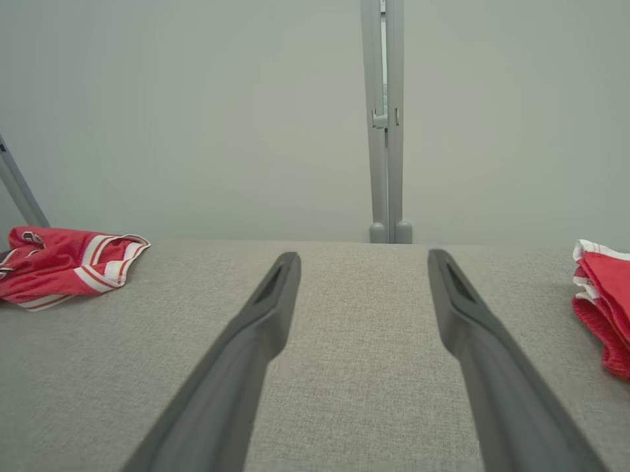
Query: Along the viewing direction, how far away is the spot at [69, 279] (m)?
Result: Roughly 0.385 m from the viewpoint.
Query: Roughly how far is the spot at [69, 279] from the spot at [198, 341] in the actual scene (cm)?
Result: Roughly 19.0 cm in a straight line.
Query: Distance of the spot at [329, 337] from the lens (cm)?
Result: 28.7 cm from the camera.
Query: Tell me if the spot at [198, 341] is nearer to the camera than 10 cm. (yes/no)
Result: no
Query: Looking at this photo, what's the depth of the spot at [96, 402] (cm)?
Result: Its depth is about 26.3 cm.
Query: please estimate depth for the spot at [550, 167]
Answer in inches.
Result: The spot at [550, 167] sits about 22.9 in away.
